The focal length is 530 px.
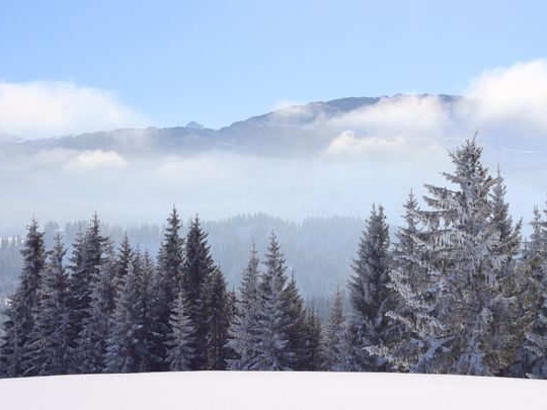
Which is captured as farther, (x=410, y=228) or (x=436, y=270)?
(x=410, y=228)

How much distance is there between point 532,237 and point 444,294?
8157mm

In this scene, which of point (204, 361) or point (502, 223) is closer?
point (502, 223)

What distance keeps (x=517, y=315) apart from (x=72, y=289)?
31.1 m

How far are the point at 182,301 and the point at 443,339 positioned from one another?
855 inches

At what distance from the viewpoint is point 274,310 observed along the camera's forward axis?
3269 centimetres

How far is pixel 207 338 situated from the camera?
39.8 m

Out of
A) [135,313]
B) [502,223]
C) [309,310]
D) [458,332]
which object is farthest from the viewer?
[309,310]

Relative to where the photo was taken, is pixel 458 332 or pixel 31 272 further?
pixel 31 272

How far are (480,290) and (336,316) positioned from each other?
930 inches

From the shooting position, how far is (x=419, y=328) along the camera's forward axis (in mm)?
19988

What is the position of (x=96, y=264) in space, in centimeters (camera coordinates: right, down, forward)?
(-1381, 467, 4133)

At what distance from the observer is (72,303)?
38.8m

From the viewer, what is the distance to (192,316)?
126ft

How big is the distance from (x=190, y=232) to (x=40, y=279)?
1198cm

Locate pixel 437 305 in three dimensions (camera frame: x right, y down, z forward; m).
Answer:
(6.04, 3.71, 19.78)

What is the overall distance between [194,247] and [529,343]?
81.5 ft

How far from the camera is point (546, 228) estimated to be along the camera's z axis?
23.9 metres

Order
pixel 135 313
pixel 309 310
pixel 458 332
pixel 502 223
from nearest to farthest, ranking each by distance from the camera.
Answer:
pixel 458 332 < pixel 502 223 < pixel 135 313 < pixel 309 310

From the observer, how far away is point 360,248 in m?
29.0

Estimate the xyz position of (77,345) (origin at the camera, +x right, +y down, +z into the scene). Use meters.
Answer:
(-14.36, 10.32, 38.76)

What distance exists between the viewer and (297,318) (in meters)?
36.5

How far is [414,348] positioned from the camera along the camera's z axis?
70.7 ft
